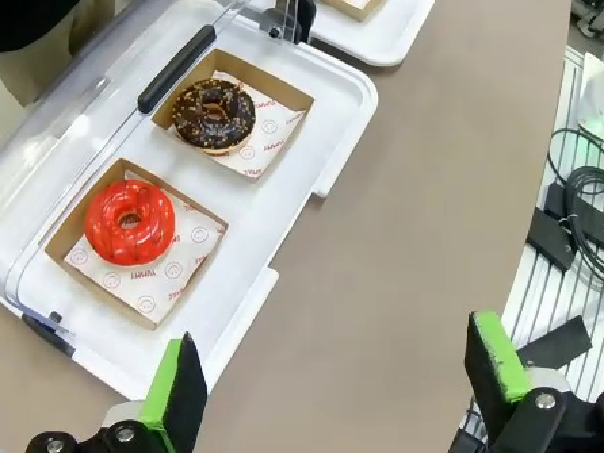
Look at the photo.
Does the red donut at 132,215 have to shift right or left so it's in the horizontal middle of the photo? right
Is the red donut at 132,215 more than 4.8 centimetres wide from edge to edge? yes
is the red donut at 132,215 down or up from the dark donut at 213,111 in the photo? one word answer down
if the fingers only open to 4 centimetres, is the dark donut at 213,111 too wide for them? yes
